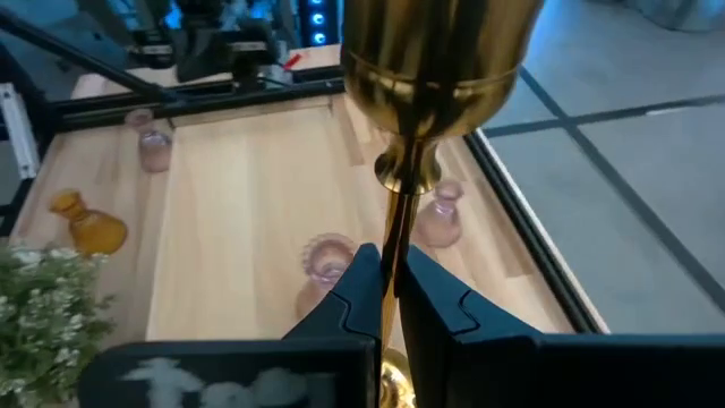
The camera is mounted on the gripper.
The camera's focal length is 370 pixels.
What's the z-distance of the surface at (x=49, y=297) from the camera in millimeters?
Answer: Around 304 mm.
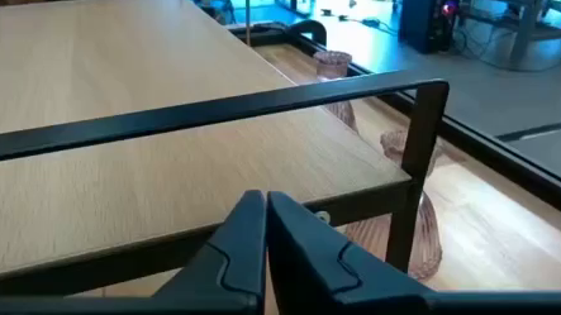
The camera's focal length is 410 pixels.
What's the z-distance of the surface at (x=295, y=103) from the camera in millimeters?
Answer: Around 107 mm.
